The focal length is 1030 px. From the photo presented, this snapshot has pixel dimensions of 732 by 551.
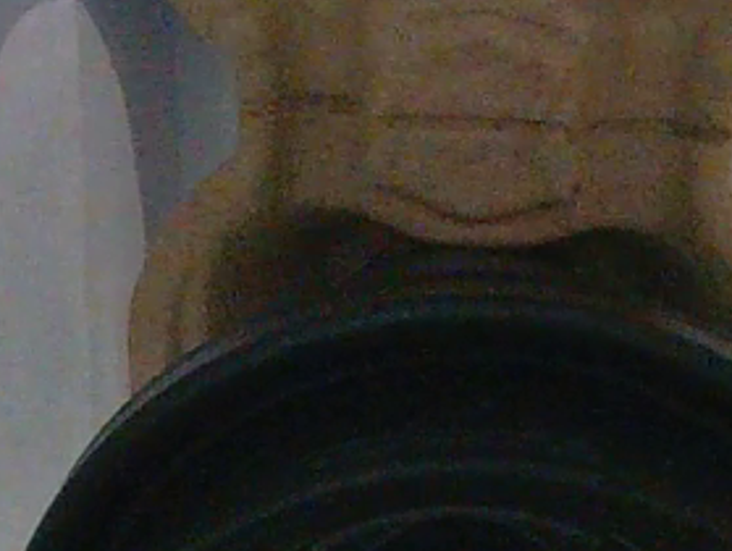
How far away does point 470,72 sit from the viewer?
88mm

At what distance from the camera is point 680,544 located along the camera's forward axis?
7.1 centimetres

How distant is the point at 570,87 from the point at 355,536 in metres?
0.042

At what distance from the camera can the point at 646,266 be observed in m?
0.097

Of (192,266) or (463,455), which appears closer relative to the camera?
(463,455)

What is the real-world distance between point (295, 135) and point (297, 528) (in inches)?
1.46

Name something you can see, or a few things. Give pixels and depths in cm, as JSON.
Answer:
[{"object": "brown pulp carrier", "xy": [499, 35], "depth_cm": 8.7}]

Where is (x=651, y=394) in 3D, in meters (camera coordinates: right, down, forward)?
(0.023, 0.010, 0.081)

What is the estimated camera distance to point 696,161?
9.3cm

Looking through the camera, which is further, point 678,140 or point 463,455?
point 678,140

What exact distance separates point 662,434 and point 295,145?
1.61 inches

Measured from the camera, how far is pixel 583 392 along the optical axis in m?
0.080

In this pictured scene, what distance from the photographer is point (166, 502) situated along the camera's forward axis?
0.082m

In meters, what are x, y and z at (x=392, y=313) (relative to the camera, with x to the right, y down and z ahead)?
(0.002, 0.003, 0.079)

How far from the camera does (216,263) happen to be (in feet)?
0.319

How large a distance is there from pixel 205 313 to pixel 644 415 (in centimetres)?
4.2

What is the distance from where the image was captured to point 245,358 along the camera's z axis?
3.17 inches

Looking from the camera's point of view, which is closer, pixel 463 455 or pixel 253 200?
pixel 463 455
